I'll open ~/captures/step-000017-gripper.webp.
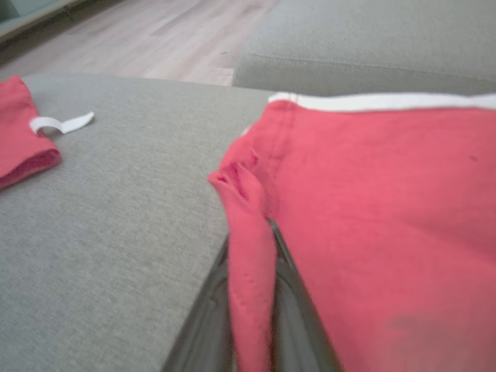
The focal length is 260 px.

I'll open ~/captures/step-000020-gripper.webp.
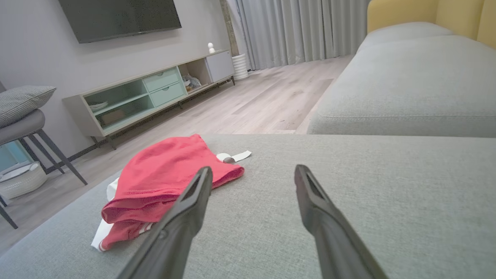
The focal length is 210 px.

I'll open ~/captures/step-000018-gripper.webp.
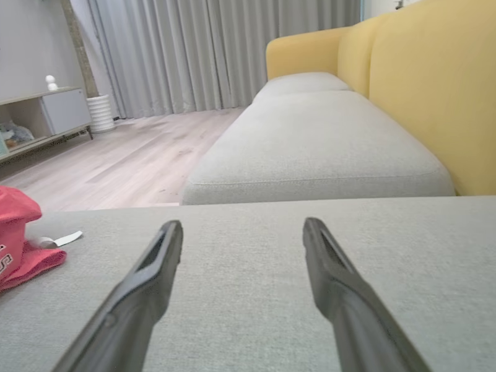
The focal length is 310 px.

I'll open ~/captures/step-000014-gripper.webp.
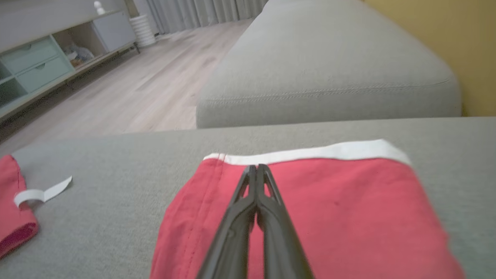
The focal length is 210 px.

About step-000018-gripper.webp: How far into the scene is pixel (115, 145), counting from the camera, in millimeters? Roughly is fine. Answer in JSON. {"answer_mm": 2545}
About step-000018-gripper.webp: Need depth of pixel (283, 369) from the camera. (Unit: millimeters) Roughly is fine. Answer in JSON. {"answer_mm": 187}
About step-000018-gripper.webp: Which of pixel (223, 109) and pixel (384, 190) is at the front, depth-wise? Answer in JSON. {"answer": "pixel (384, 190)"}
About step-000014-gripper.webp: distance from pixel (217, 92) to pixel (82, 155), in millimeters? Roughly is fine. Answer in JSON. {"answer_mm": 272}
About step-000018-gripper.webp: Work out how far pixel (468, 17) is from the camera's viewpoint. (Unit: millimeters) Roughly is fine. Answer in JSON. {"answer_mm": 611}
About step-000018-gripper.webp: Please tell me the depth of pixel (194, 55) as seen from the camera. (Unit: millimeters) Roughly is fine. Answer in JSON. {"answer_mm": 3525}
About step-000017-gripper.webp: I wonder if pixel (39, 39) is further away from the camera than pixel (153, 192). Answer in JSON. {"answer": true}
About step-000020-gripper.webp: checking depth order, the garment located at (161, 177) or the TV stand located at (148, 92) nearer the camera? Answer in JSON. {"answer": "garment"}
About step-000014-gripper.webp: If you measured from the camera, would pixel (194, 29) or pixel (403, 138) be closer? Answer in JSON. {"answer": "pixel (403, 138)"}
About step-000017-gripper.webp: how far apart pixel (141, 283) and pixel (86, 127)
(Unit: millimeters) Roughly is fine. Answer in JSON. {"answer_mm": 194}
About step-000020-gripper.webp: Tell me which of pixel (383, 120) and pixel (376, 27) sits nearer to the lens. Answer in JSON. {"answer": "pixel (383, 120)"}
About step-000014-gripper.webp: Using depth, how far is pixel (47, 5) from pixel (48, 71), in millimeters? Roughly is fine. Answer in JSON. {"answer_mm": 827}
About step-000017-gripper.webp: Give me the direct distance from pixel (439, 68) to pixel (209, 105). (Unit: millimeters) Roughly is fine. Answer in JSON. {"answer_mm": 322}
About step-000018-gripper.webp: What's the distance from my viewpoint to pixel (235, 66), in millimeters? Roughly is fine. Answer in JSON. {"answer_mm": 3509}
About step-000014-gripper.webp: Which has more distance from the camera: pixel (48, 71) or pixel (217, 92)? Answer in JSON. {"answer": "pixel (48, 71)"}
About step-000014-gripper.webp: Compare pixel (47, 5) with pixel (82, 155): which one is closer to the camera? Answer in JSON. {"answer": "pixel (82, 155)"}
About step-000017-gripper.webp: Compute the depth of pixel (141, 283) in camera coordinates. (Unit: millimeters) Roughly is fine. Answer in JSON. {"answer_mm": 137}
